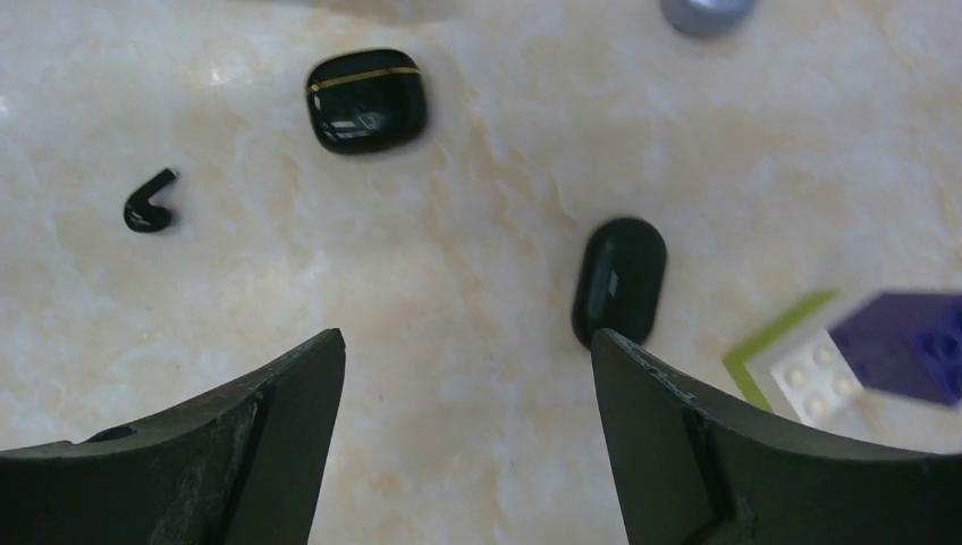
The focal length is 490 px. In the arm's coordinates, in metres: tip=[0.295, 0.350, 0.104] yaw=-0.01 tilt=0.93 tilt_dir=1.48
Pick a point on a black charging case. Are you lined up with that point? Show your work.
Black charging case: pixel (366, 99)
Spot straight below the gripper: (449, 328)
Error right in the image ≈ -0.038 m
Error up in the image ≈ 0.100 m
Image right, in the arm's axes = (cos(yaw), sin(yaw)) = (cos(-0.01), sin(-0.01)) = (1.000, -0.010)
Image up, in the arm's axes = (-sin(yaw), cos(yaw)) = (0.010, 1.000)
Move = error right * image right + error up * image up = -0.038 * (1.000, -0.010) + 0.100 * (0.010, 1.000) = (-0.037, 0.100) m
Target = tip + move = (0.295, 0.350) + (-0.037, 0.100) = (0.258, 0.450) m
Distance to move = sqrt((-0.037)^2 + 0.100^2) = 0.107 m
Lined up (within 0.02 m)? 0.107 >= 0.02, so no
